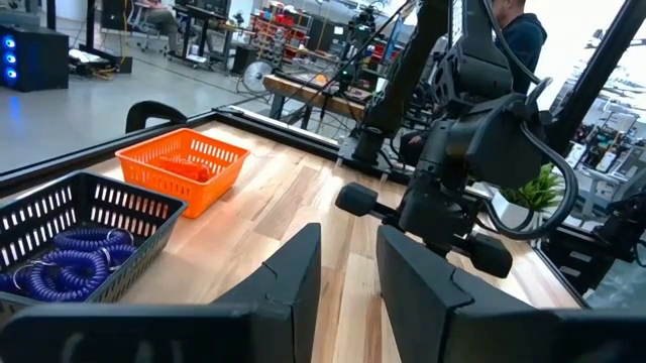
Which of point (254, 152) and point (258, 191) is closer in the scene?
point (258, 191)

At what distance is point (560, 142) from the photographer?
0.654m

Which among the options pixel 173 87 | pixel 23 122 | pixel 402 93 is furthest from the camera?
pixel 173 87

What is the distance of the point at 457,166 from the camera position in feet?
0.998

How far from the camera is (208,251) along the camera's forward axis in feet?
1.151

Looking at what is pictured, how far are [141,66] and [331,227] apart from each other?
4.753 meters

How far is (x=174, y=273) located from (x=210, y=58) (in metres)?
4.163

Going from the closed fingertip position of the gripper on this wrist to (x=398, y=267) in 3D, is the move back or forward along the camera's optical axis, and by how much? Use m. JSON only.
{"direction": "back", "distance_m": 0.024}

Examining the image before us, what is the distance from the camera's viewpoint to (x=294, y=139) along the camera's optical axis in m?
0.773

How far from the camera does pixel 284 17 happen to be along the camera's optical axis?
10.379 ft

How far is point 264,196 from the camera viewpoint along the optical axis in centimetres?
50.6

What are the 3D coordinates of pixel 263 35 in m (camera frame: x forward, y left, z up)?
(3.327, 0.632, 1.527)

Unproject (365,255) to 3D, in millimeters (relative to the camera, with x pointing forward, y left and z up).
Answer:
(433, -53, -94)

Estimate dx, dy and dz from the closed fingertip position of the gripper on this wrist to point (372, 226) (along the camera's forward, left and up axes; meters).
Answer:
(0.407, -0.064, -0.046)

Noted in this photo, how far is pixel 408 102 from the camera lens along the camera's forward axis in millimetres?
658

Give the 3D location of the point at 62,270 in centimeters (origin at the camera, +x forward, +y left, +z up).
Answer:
(24.6, 20.1, -6.5)

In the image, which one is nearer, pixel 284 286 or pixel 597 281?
pixel 284 286

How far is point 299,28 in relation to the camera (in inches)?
122.92

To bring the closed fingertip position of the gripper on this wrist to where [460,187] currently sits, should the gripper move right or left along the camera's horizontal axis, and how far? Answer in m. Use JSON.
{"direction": "right", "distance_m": 0.118}

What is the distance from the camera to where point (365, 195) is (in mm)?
368

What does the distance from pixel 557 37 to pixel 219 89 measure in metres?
3.498

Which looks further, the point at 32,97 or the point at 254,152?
the point at 32,97

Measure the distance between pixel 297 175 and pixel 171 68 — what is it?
4697 mm

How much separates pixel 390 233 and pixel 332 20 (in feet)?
10.252

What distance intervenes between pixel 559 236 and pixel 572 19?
2952 millimetres

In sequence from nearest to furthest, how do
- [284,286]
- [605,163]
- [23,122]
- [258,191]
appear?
[284,286] < [258,191] < [23,122] < [605,163]

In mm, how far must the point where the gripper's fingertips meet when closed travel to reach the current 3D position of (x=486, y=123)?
205
